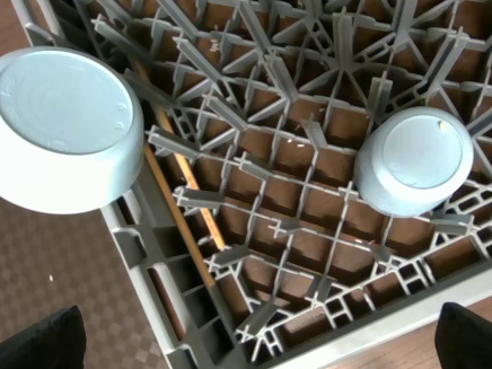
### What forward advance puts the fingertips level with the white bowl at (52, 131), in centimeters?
I'd say 14.9 cm.

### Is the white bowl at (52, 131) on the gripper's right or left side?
Left for the white bowl at (52, 131).

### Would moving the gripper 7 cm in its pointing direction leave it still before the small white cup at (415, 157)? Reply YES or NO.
YES.

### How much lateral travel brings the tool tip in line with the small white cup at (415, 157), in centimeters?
My estimate is 8.8 cm to the right.

